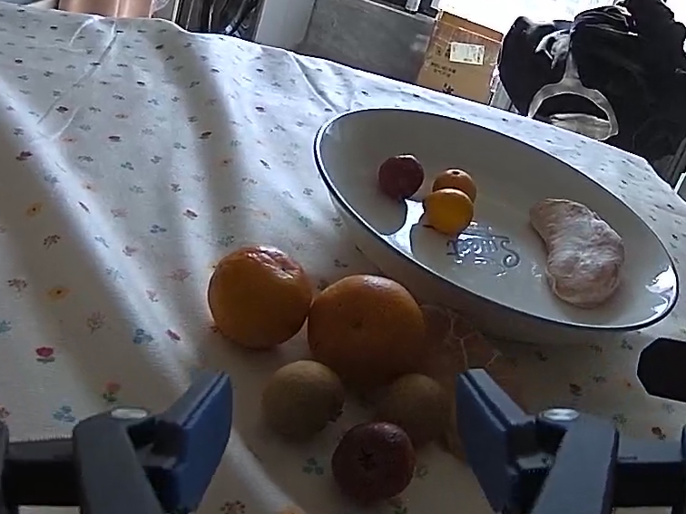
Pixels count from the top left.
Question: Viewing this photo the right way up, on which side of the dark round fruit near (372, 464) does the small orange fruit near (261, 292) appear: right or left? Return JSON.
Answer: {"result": "left"}

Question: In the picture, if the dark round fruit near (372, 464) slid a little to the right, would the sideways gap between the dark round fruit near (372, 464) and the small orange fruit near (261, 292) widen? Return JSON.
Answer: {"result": "yes"}

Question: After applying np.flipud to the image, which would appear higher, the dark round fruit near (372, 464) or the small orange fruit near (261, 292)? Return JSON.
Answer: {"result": "the dark round fruit"}

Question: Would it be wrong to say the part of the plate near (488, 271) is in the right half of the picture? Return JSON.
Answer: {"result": "no"}

